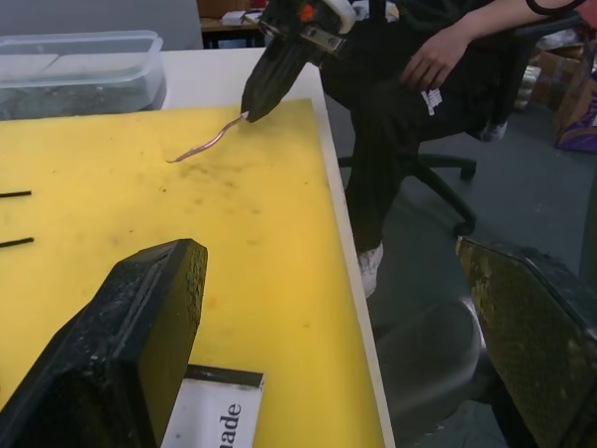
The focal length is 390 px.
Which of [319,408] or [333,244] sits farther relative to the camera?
[333,244]

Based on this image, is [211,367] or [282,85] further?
[282,85]

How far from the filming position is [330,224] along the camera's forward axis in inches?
10.48

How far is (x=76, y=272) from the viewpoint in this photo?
0.761 ft

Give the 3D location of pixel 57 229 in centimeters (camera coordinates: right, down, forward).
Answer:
(-16.3, 0.4, 26.1)

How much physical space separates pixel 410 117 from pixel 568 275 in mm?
917

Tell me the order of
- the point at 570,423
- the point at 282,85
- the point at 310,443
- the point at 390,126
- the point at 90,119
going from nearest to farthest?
the point at 570,423 < the point at 310,443 < the point at 282,85 < the point at 90,119 < the point at 390,126

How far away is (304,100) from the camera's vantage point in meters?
0.403

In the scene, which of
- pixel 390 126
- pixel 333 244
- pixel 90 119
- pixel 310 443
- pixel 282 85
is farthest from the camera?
pixel 390 126

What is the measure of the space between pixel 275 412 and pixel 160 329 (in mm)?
130

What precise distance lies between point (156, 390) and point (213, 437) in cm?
11.8

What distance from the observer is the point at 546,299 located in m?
0.068

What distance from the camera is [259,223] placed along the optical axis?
266 mm

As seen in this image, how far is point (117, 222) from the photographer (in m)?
0.266

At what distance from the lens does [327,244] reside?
0.827 feet

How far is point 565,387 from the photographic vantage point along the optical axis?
0.064 m

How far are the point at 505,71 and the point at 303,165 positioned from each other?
965 millimetres

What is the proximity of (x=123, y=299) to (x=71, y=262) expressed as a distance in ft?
0.683

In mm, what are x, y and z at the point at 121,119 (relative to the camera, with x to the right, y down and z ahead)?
(-176, -103, 381)

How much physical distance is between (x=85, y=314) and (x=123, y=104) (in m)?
0.393

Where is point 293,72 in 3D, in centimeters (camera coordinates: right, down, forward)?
(-0.4, -12.3, 31.7)

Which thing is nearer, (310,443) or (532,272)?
(532,272)

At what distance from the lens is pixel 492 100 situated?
3.567ft
